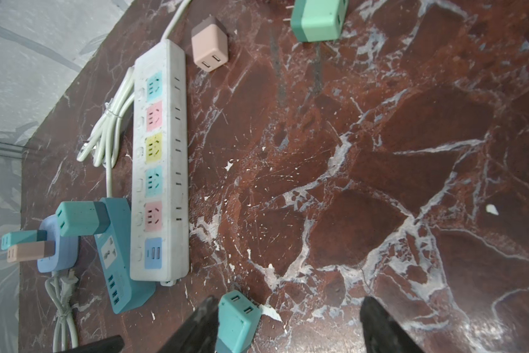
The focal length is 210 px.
What is the length of the white power strip at its widest or tallest, whichever is longer? Give it in centimetres. Use a full sentence. The longest visible dimension of the white power strip is 29.9 cm.
Based on this photo, what's the distance between the teal plug at pixel (x=318, y=16) and the white power strip at pixel (x=160, y=255)? Give it in centimetres. Use a full sentence. The teal plug at pixel (x=318, y=16) and the white power strip at pixel (x=160, y=255) sit about 29.3 cm from each other.
